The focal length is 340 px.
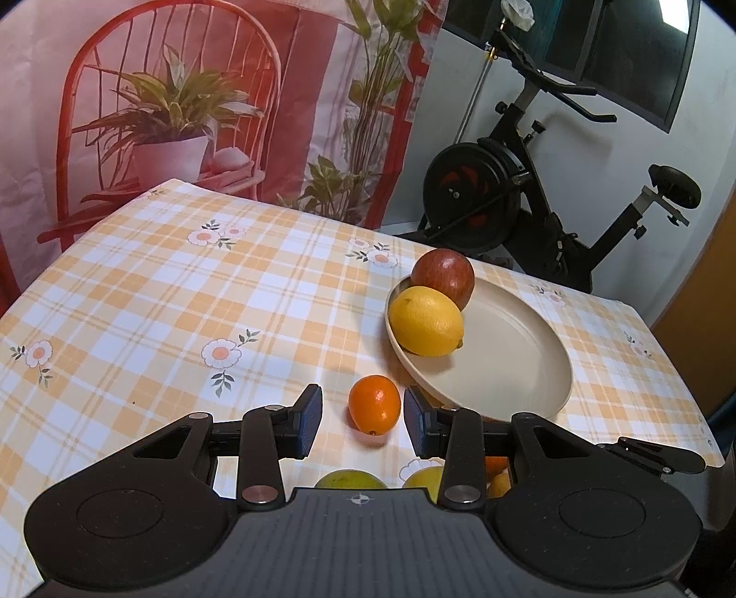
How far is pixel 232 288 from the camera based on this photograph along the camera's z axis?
1.008 ft

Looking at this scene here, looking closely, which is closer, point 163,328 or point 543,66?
point 163,328

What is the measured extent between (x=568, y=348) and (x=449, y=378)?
0.19m

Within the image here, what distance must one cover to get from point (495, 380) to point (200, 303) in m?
0.27

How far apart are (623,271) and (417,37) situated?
3.802 feet

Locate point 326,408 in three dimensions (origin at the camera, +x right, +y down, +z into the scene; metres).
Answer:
(-0.024, 0.068, 0.235)

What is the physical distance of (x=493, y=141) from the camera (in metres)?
1.15

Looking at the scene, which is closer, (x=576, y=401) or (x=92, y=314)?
(x=92, y=314)

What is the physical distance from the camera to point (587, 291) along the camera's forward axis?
1.06 m

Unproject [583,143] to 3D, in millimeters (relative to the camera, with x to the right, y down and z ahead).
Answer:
(927, -700, 1079)

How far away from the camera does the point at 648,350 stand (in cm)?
41.1

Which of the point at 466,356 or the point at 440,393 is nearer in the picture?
the point at 440,393

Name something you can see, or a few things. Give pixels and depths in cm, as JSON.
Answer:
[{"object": "small orange fruit", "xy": [374, 404], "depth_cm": 21.3}]

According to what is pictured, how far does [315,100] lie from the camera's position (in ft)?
2.05

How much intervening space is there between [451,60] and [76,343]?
1616 millimetres

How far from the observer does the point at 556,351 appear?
313 millimetres

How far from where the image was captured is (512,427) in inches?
3.47

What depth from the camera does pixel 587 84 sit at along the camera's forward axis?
3.417 ft
